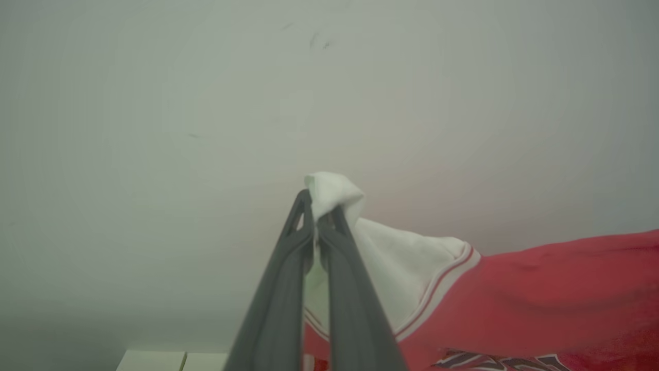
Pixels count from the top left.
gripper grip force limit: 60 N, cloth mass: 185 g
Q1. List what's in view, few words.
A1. Gripper fingers, red and white cloth, pale wall, white surface

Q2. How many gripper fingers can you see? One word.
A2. Two

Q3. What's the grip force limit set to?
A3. The grip force limit is 60 N.

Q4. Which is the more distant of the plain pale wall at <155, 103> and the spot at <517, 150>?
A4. The spot at <517, 150>

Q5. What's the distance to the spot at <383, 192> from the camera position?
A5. 28.7 cm

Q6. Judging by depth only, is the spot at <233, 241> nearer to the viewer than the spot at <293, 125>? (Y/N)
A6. N

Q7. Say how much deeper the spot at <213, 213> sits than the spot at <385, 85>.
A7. 5.4 cm

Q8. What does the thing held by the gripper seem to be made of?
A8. It looks like soft woven or knit fabric.

